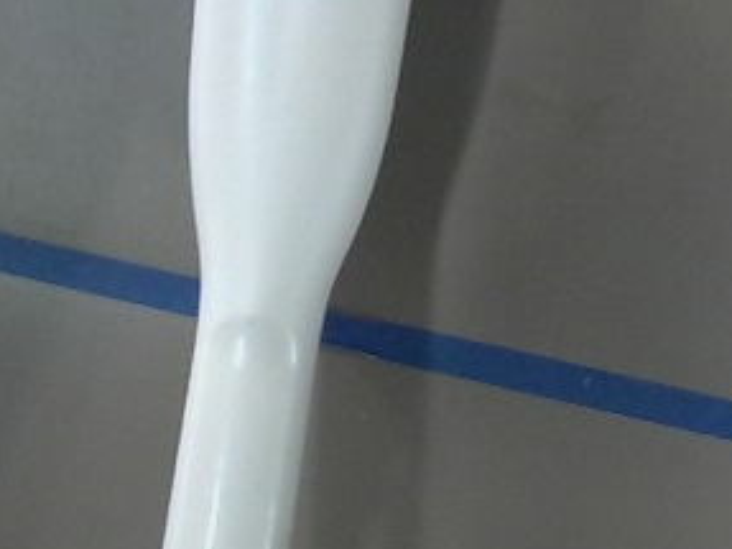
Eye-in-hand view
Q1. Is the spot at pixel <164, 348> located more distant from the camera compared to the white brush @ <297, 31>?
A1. yes

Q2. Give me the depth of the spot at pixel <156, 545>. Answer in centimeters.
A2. The camera is 29.6 cm from the spot at pixel <156, 545>.

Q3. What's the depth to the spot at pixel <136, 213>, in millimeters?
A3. Depth: 273 mm.

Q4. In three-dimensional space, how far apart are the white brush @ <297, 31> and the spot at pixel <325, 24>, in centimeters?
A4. It's about 0.5 cm.

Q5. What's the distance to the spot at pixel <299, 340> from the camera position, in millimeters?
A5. Depth: 219 mm.

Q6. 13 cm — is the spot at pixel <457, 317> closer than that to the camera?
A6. no

